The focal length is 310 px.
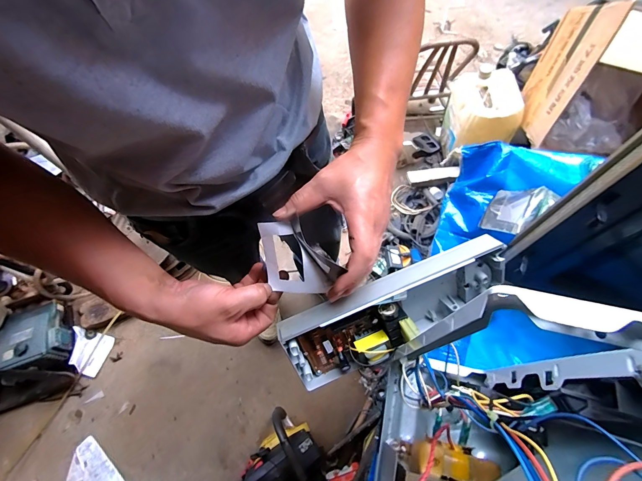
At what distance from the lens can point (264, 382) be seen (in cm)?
113.1

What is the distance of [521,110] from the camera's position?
1.139 m

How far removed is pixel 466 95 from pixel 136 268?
133.1cm

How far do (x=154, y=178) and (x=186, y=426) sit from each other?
3.665ft

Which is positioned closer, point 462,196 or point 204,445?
point 462,196

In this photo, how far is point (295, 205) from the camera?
309 mm

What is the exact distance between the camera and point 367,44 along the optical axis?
320 millimetres

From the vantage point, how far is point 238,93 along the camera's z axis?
27.9 centimetres

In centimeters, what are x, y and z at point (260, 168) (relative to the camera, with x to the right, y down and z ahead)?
(-7.0, -8.4, 36.2)

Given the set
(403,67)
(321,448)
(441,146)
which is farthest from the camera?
(441,146)

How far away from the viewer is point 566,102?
0.912 m

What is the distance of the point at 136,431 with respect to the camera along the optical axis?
1.096 metres

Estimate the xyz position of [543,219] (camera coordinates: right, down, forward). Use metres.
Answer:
(0.227, -0.022, 0.315)

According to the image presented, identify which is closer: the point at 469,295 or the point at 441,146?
the point at 469,295

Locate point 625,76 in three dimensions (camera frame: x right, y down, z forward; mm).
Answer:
(925, -500, 939)

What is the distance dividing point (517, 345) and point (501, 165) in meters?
0.236

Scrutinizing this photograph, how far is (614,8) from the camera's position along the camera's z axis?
81.1 centimetres

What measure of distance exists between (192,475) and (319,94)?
1.235 meters

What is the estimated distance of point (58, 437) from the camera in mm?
1085

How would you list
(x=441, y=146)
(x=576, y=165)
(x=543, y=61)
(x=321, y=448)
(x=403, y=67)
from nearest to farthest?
(x=403, y=67) < (x=576, y=165) < (x=321, y=448) < (x=543, y=61) < (x=441, y=146)

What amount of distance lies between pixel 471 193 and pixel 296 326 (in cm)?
31.1

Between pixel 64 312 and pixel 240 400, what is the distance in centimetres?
74.0

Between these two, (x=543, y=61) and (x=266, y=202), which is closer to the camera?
(x=266, y=202)
